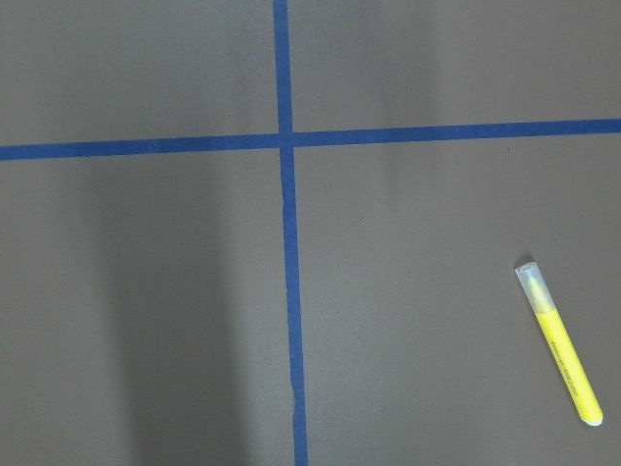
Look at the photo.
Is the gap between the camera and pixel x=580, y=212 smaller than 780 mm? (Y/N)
Y
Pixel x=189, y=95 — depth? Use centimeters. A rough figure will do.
approximately 32 cm
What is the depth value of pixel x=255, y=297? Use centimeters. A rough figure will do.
approximately 34 cm
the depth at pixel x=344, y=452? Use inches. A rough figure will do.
approximately 14 in
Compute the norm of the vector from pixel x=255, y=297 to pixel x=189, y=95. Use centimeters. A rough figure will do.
approximately 15 cm
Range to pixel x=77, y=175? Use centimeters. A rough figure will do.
approximately 33 cm
